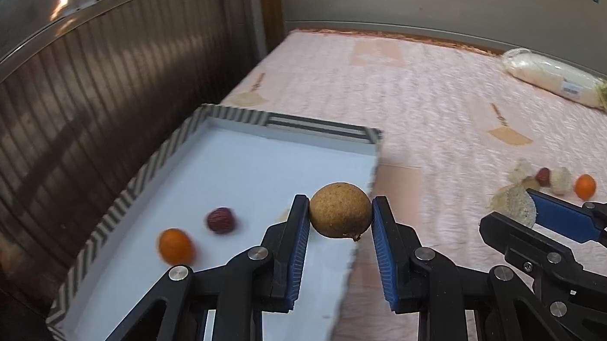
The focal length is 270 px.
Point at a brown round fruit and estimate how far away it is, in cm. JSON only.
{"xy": [338, 209], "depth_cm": 10.6}
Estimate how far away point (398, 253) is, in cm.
8.0
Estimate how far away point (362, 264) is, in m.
0.192
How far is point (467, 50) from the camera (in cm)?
54.9
